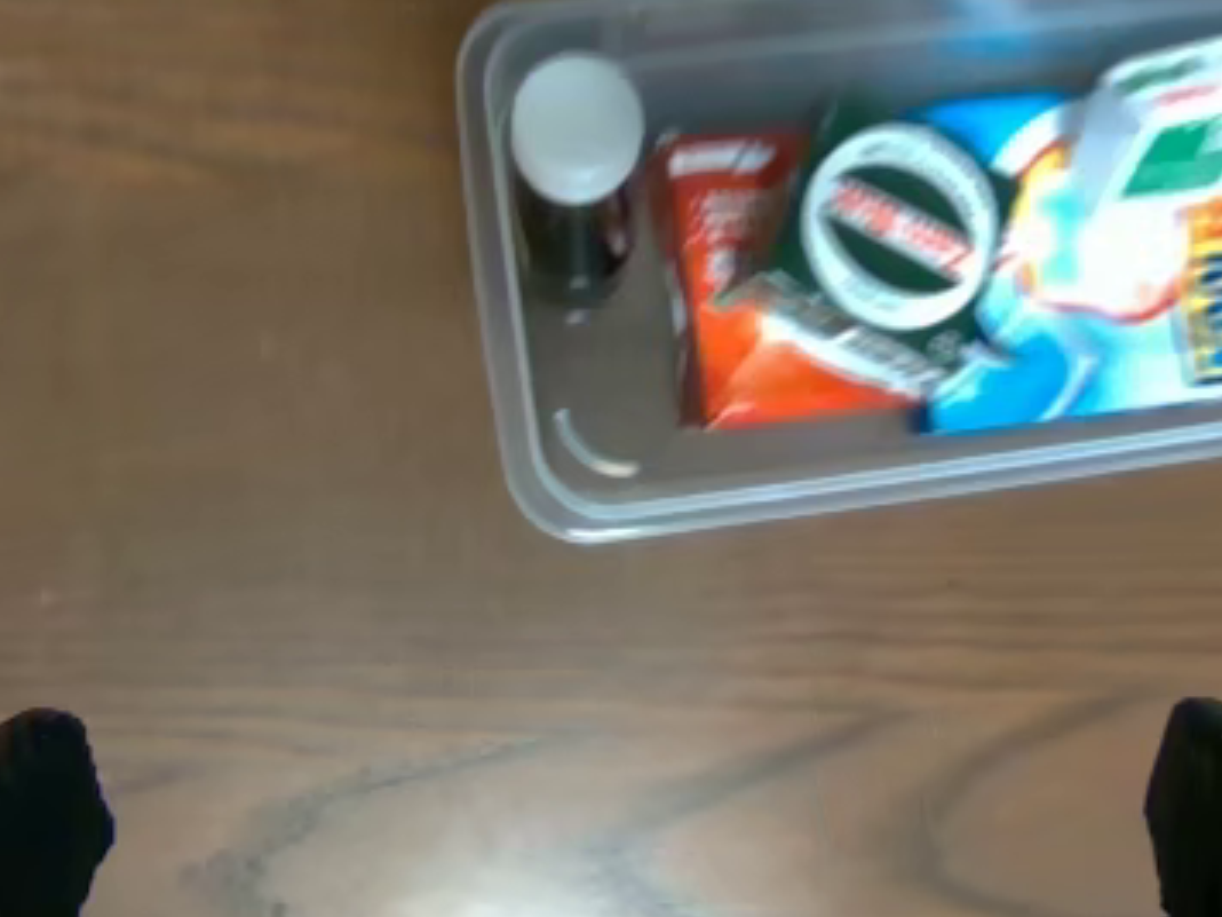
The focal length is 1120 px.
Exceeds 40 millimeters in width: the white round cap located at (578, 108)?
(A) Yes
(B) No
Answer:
B
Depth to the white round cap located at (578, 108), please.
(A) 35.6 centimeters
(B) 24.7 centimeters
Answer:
B
